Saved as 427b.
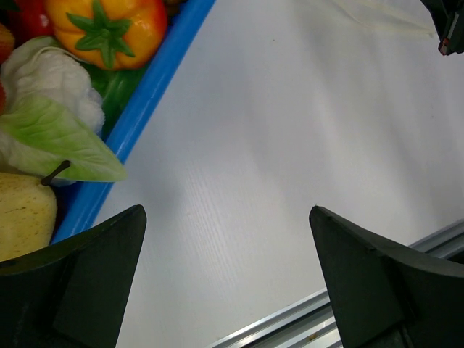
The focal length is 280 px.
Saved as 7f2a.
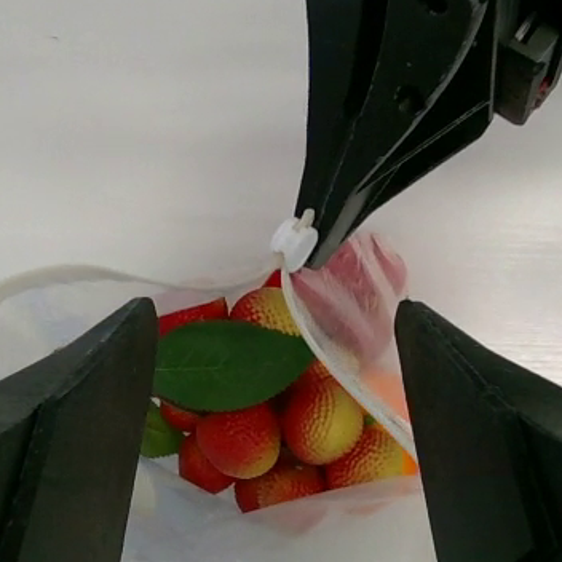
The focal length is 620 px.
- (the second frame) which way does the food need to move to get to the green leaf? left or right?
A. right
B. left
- B
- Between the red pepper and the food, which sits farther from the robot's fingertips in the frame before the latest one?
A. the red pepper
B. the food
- A
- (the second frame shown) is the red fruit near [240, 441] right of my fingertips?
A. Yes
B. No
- B
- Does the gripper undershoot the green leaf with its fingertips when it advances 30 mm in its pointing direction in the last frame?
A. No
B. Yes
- B
